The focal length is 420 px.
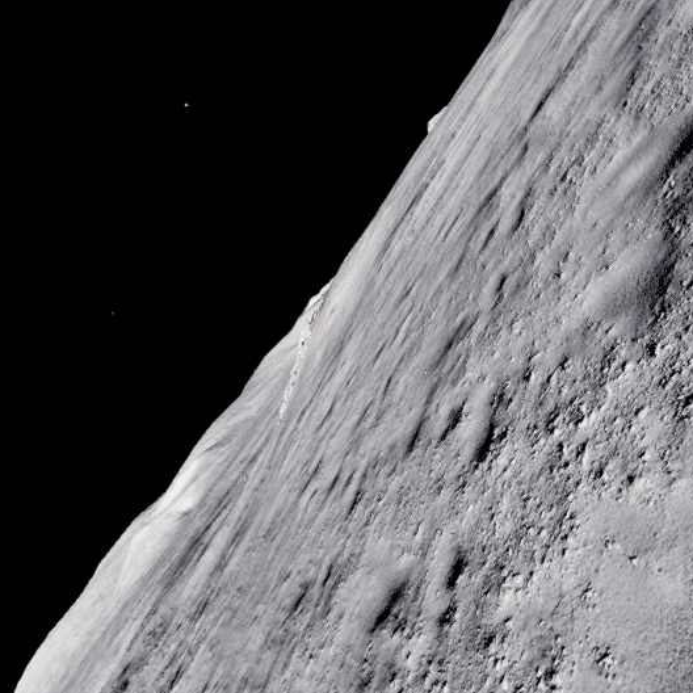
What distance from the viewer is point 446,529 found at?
15.0ft

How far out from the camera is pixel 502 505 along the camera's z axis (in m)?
3.91

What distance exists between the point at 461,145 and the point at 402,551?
17.2 metres

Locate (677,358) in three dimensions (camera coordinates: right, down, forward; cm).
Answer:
(232, 9, 290)

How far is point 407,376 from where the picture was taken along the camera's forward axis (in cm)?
872

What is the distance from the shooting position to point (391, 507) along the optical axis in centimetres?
626

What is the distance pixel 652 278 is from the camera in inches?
137

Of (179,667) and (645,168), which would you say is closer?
(645,168)

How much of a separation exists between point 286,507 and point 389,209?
67.4ft

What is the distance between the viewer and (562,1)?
44.0 feet

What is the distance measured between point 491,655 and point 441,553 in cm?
130

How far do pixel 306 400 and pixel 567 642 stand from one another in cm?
2189

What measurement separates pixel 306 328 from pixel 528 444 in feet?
118

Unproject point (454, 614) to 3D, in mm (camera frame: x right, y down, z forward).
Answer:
(1002, 2473, 3796)

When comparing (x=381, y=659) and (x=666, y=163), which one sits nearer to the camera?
(x=666, y=163)

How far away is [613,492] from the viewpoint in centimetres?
287

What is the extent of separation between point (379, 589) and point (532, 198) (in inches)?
251

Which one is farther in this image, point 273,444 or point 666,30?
point 273,444

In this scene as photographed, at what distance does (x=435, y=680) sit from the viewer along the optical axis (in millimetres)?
3626

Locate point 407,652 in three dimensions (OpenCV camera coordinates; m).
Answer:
(0.63, 3.11, 4.19)

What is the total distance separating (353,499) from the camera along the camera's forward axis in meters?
8.16

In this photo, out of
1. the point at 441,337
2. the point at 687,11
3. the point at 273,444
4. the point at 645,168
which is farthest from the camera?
the point at 273,444

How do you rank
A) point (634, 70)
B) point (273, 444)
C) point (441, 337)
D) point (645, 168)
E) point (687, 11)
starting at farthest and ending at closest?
1. point (273, 444)
2. point (441, 337)
3. point (634, 70)
4. point (687, 11)
5. point (645, 168)
